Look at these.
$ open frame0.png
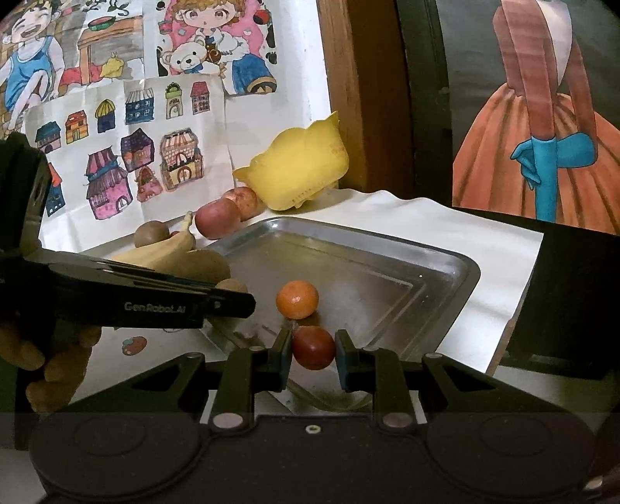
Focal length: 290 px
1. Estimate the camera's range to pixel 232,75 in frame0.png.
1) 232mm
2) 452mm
2
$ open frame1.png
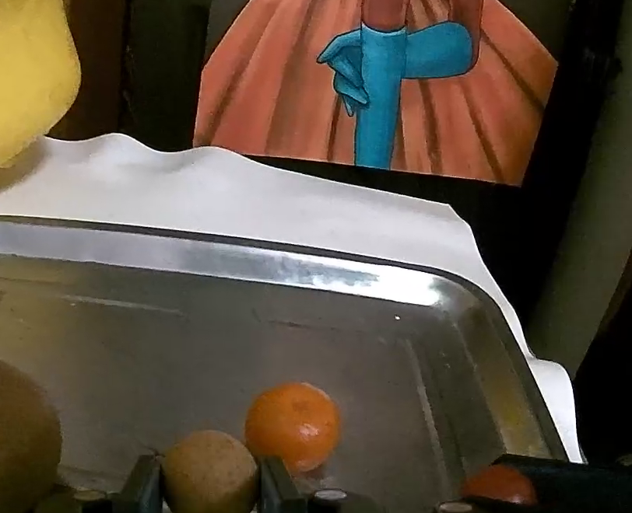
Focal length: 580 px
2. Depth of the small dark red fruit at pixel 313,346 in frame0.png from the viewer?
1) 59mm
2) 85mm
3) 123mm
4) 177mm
3
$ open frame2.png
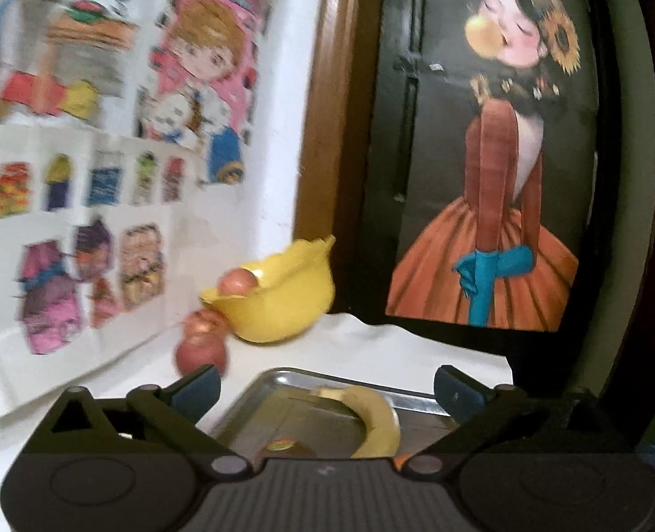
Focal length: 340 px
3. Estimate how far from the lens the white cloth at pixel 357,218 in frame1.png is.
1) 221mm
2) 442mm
2
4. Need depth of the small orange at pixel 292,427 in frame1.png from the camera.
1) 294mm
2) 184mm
2
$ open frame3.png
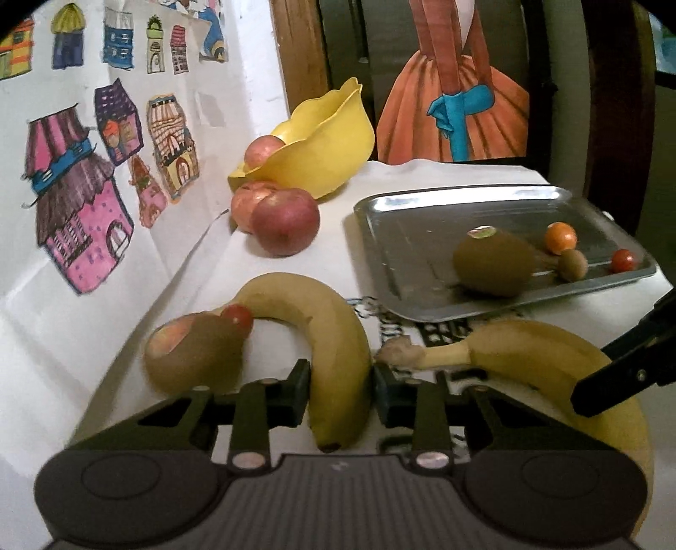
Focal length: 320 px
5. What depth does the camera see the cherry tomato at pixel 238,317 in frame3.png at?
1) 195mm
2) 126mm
1
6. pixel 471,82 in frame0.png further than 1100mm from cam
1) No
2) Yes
1
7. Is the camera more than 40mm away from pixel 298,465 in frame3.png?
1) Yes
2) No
1
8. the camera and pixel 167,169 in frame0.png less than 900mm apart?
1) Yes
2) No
1
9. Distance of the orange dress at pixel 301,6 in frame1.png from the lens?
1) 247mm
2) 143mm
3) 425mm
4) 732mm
4
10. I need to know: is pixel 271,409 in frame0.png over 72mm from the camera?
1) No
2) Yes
2
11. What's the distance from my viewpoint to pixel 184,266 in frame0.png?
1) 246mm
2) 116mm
1
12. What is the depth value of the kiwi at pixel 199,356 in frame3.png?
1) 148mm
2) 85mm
1
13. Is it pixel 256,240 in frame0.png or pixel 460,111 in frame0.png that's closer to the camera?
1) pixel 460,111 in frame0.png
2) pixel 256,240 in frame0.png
2
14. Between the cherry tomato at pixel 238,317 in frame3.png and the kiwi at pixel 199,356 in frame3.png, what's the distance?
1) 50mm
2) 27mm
1
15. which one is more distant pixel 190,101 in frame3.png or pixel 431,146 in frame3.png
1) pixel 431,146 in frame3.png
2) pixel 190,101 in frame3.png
1
